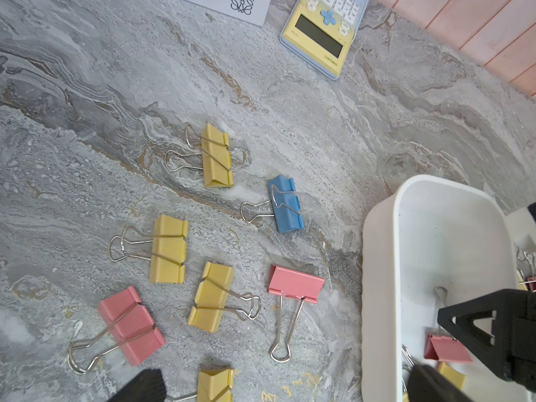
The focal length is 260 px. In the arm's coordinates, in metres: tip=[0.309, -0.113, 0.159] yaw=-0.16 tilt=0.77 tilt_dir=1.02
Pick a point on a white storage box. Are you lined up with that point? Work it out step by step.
White storage box: at (436, 236)
Where the gripper would land if lowered straight down: (227, 328)
Gap right in the picture ≈ 0.254 m
Gap up in the picture ≈ 0.093 m
Picture right, in the arm's axes = (cos(yaw), sin(yaw)) = (cos(-0.16), sin(-0.16)) = (0.987, -0.159)
Picture up, in the arm's axes = (-sin(yaw), cos(yaw)) = (0.159, 0.987)
Move = gap right × picture right + gap up × picture up = 0.254 × (0.987, -0.159) + 0.093 × (0.159, 0.987) = (0.265, 0.051) m
Target = tip + move = (0.309, -0.113) + (0.265, 0.051) = (0.574, -0.062) m
Length of the move = √(0.265² + 0.051²) = 0.270 m
Lined up (within 0.02 m)? 0.270 ≥ 0.02, so no
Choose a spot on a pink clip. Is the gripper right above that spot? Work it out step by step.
Pink clip: at (296, 285)
Where the gripper would land if lowered straight down: (227, 328)
Gap right in the picture ≈ 0.060 m
Gap up in the picture ≈ 0.035 m
Picture right, in the arm's axes = (cos(yaw), sin(yaw)) = (cos(-0.16), sin(-0.16)) = (0.987, -0.159)
Picture up, in the arm's axes = (-sin(yaw), cos(yaw)) = (0.159, 0.987)
Move = gap right × picture right + gap up × picture up = 0.060 × (0.987, -0.159) + 0.035 × (0.159, 0.987) = (0.065, 0.025) m
Target = tip + move = (0.309, -0.113) + (0.065, 0.025) = (0.374, -0.088) m
Length of the move = √(0.065² + 0.025²) = 0.070 m
Lined up (within 0.02 m)? 0.070 ≥ 0.02, so no
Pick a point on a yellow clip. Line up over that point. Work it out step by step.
Yellow clip: at (211, 296)
Where the gripper would land if lowered straight down: (227, 328)
Gap right in the picture ≈ -0.016 m
Gap up in the picture ≈ 0.026 m
Picture right, in the arm's axes = (cos(yaw), sin(yaw)) = (cos(-0.16), sin(-0.16)) = (0.987, -0.159)
Picture up, in the arm's axes = (-sin(yaw), cos(yaw)) = (0.159, 0.987)
Move = gap right × picture right + gap up × picture up = -0.016 × (0.987, -0.159) + 0.026 × (0.159, 0.987) = (-0.012, 0.028) m
Target = tip + move = (0.309, -0.113) + (-0.012, 0.028) = (0.297, -0.085) m
Length of the move = √((-0.012)² + 0.028²) = 0.030 m
Lined up already (within 0.02 m)? 0.030 ≥ 0.02, so no
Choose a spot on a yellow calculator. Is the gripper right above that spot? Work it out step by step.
Yellow calculator: at (319, 31)
Where the gripper would land if lowered straight down: (227, 328)
Gap right in the picture ≈ 0.087 m
Gap up in the picture ≈ 0.305 m
Picture right, in the arm's axes = (cos(yaw), sin(yaw)) = (cos(-0.16), sin(-0.16)) = (0.987, -0.159)
Picture up, in the arm's axes = (-sin(yaw), cos(yaw)) = (0.159, 0.987)
Move = gap right × picture right + gap up × picture up = 0.087 × (0.987, -0.159) + 0.305 × (0.159, 0.987) = (0.134, 0.287) m
Target = tip + move = (0.309, -0.113) + (0.134, 0.287) = (0.443, 0.174) m
Length of the move = √(0.134² + 0.287²) = 0.317 m
Lined up (within 0.02 m)? 0.317 ≥ 0.02, so no
